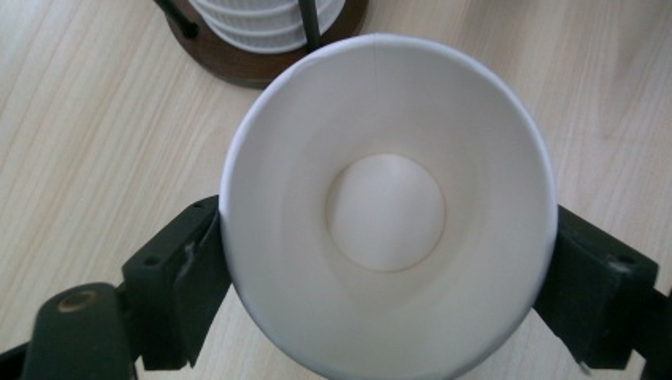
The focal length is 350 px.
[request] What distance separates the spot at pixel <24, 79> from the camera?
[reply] Around 0.181 m.
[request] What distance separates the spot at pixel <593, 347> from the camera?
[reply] Around 0.066 m.
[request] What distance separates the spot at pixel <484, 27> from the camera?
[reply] Around 0.183 m.
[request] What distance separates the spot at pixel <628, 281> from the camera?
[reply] Around 0.060 m.
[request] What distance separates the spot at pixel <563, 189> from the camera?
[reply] Around 0.172 m.
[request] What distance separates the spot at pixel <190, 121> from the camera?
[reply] Around 0.177 m.
